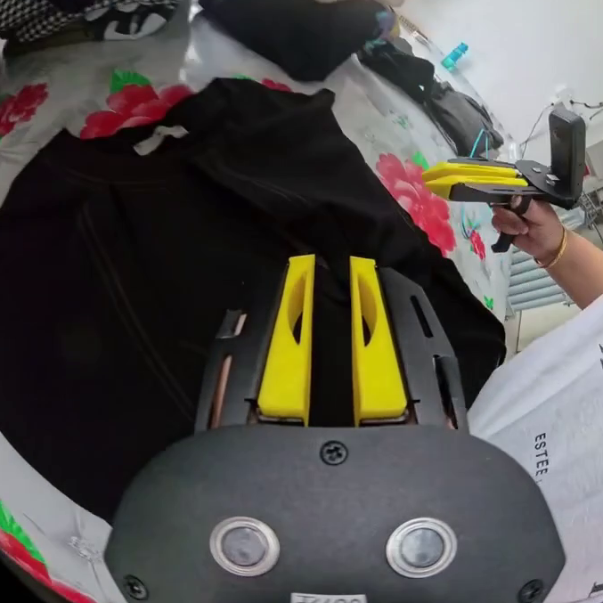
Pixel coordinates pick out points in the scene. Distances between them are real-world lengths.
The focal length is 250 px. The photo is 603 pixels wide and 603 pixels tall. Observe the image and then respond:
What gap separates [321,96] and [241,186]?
0.185 metres

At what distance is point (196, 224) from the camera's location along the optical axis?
187 mm

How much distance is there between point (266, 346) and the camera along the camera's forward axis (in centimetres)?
8.2

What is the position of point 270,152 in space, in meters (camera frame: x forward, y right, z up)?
(0.228, -0.036, 0.150)

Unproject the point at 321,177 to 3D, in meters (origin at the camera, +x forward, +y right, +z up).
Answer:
(0.248, 0.019, 0.133)

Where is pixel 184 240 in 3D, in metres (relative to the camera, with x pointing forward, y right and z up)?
(0.181, -0.091, 0.044)

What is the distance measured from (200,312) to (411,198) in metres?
0.353

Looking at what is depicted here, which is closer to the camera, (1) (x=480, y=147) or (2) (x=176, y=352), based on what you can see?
(2) (x=176, y=352)

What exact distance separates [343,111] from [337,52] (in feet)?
0.362

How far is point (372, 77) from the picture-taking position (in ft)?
1.363

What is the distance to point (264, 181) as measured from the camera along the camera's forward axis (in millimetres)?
217

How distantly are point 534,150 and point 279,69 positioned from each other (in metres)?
2.041

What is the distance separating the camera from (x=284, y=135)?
233mm

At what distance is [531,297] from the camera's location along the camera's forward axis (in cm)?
171.8

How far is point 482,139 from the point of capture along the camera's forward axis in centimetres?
47.7

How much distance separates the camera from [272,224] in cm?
21.8

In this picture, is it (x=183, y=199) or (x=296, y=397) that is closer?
(x=296, y=397)

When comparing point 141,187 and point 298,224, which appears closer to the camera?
point 141,187

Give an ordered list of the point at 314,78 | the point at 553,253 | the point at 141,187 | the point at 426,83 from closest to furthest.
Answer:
the point at 141,187 → the point at 553,253 → the point at 314,78 → the point at 426,83

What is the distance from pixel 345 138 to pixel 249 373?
294mm

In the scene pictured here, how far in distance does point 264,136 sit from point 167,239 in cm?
14.8

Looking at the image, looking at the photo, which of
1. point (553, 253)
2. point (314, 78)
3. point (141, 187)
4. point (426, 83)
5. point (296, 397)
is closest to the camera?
point (296, 397)

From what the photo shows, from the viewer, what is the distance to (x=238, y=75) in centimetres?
24.6
